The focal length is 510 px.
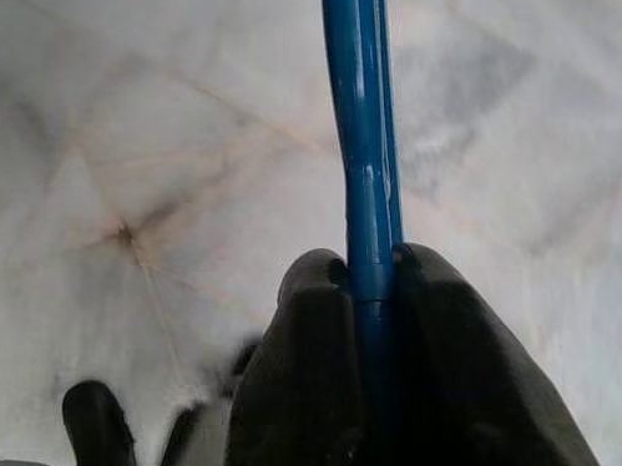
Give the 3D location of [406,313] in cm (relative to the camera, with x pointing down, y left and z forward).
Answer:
(1.2, -1.4, 7.4)

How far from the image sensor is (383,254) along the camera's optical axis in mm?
85

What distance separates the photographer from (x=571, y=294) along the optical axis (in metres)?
0.676

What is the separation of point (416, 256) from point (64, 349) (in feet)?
2.114

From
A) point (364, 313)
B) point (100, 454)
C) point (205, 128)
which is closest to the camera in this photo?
point (364, 313)

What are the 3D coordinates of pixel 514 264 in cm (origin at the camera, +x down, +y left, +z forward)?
(4.2, -26.7, 67.6)

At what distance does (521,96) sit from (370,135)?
69.6cm

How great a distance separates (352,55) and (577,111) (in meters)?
0.727

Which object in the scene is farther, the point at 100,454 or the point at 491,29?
the point at 491,29

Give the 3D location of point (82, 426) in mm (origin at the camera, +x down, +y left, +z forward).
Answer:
(228, 268, 574)

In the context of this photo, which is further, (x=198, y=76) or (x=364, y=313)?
(x=198, y=76)

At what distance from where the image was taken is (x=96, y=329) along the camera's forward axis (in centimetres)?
62.4

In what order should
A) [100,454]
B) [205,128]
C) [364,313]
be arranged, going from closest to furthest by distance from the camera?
[364,313] → [100,454] → [205,128]

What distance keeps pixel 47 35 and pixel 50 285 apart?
0.395 metres

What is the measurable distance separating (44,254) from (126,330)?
146mm

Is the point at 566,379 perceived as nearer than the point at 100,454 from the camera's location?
No

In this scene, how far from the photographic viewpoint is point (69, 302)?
0.624 meters

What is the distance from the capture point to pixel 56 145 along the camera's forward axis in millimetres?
661

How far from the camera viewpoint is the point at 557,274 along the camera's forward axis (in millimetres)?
678

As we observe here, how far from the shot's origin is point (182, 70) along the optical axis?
2.222 feet

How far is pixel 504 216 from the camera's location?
0.682 meters

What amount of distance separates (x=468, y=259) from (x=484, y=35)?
0.314m

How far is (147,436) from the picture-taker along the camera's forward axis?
61.6 centimetres
